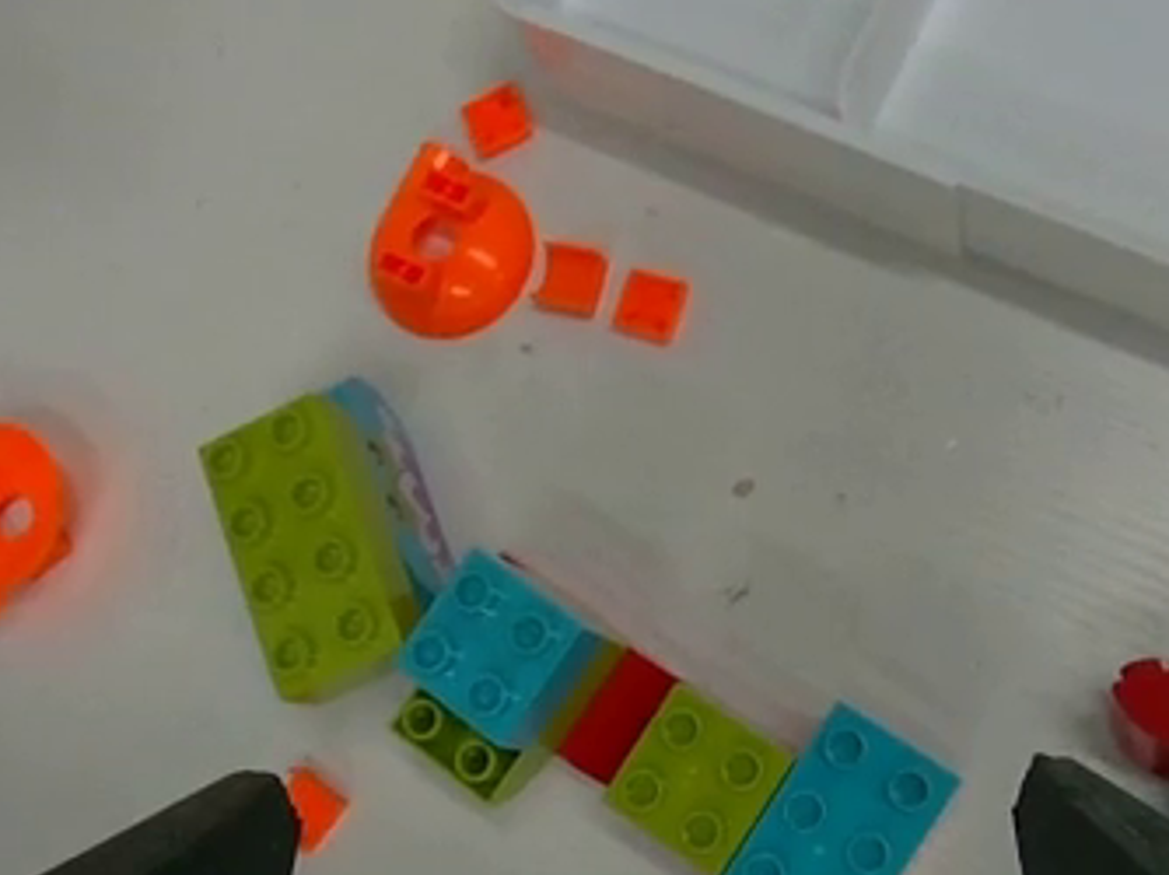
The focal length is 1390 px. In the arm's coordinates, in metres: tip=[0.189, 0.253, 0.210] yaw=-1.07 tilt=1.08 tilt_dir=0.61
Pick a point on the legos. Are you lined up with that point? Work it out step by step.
Legos: pixel (824, 859)
Going straight down, the gripper lands at: (825, 840)
Offset right in the image ≈ 0.000 m
Offset up in the image ≈ -0.004 m
Image right, in the arm's axes = (cos(yaw), sin(yaw)) = (cos(-1.07), sin(-1.07)) = (0.480, -0.877)
Image up, in the arm's axes = (-sin(yaw), cos(yaw)) = (0.877, 0.480)
Move = offset right × image right + offset up × image up = 0.000 × (0.480, -0.877) + (-0.004) × (0.877, 0.480) = (-0.004, -0.002) m
Goal = tip + move = (0.189, 0.253) + (-0.004, -0.002) = (0.185, 0.251) m
Distance to move = √((-0.004)² + (-0.002)²) = 0.004 m
Lined up (within 0.02 m)? 0.004 < 0.02, so yes
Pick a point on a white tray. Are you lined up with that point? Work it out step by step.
White tray: pixel (726, 106)
Going straight down, the gripper lands at: (825, 840)
Offset right in the image ≈ -0.017 m
Offset up in the image ≈ 0.169 m
Image right, in the arm's axes = (cos(yaw), sin(yaw)) = (cos(-1.07), sin(-1.07)) = (0.480, -0.877)
Image up, in the arm's axes = (-sin(yaw), cos(yaw)) = (0.877, 0.480)
Move = offset right × image right + offset up × image up = -0.017 × (0.480, -0.877) + 0.169 × (0.877, 0.480) = (0.140, 0.096) m
Goal = tip + move = (0.189, 0.253) + (0.140, 0.096) = (0.329, 0.349) m
Distance to move = √(0.140² + 0.096²) = 0.170 m
Lined up (within 0.02 m)? 0.170 ≥ 0.02, so no
